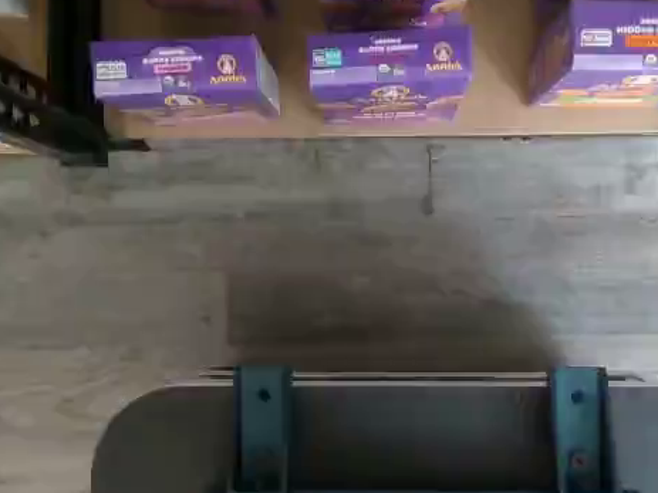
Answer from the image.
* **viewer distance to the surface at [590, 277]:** 96.6 cm
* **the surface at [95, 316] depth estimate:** 100.7 cm
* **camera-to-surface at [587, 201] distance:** 96.7 cm
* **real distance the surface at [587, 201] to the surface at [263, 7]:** 41.7 cm
